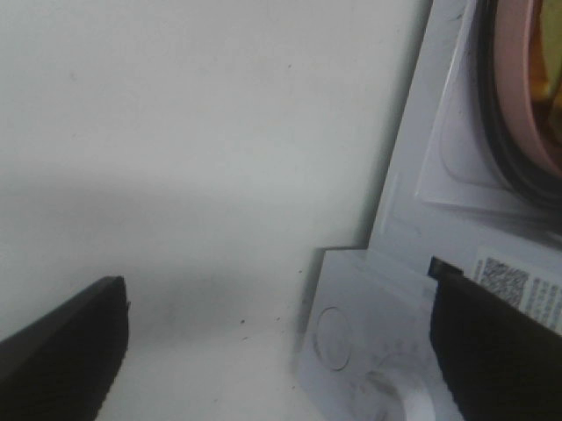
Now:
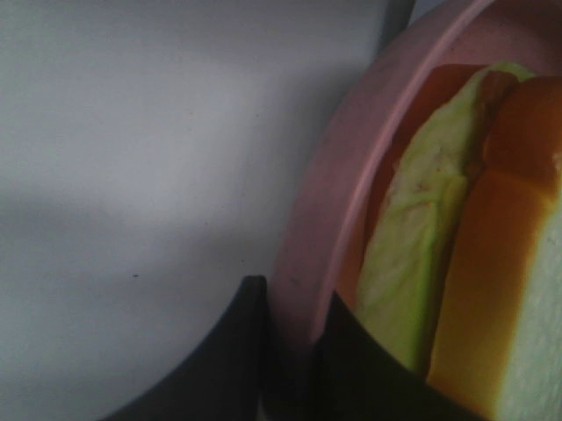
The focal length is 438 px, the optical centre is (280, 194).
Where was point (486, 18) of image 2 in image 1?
out of view
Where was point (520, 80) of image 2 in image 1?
out of view
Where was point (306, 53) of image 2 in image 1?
out of view
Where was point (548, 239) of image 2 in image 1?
out of view
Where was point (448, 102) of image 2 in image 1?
out of view
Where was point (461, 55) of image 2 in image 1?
out of view
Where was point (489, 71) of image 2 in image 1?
out of view
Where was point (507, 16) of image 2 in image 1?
out of view
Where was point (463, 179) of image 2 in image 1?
out of view
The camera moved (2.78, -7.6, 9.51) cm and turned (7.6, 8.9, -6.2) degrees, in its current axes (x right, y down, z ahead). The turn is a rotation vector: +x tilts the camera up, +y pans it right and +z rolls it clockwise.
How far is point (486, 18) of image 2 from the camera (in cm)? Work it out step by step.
Same point in image 1: out of view, so can't triangulate
Estimated depth ≈ 12.7 cm
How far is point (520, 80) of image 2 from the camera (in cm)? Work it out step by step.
Same point in image 1: out of view, so can't triangulate
Estimated depth ≈ 12.1 cm
